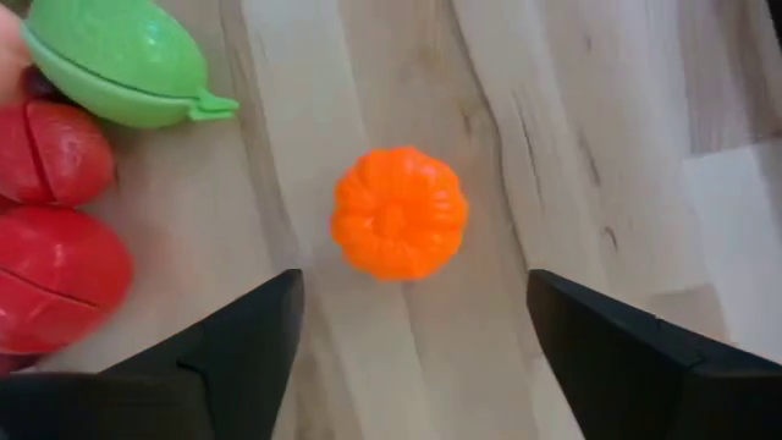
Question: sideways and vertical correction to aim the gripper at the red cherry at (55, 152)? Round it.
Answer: Getting the TCP in line with the red cherry at (55, 152) takes 14 cm left and 3 cm up.

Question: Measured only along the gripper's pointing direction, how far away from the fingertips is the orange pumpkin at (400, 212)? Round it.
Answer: The remaining forward travel before the fingers are even with the orange pumpkin at (400, 212) is 4 cm.

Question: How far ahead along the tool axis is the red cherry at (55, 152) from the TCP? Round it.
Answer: Looking down the gripper's axis, the fingertips are behind the red cherry at (55, 152) by 5 cm.

